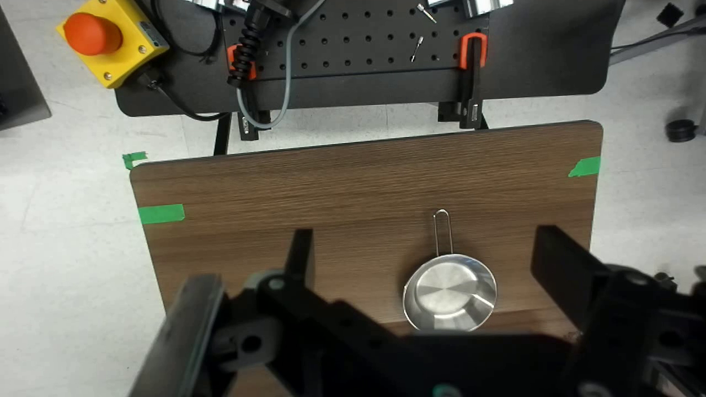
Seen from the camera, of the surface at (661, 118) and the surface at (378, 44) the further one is the surface at (661, 118).
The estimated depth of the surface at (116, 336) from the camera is 1.45 metres.
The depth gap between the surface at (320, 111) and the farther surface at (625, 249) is 0.24 metres.
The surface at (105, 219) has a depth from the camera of 1.28 metres.
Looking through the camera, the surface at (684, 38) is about 1.12 metres away.
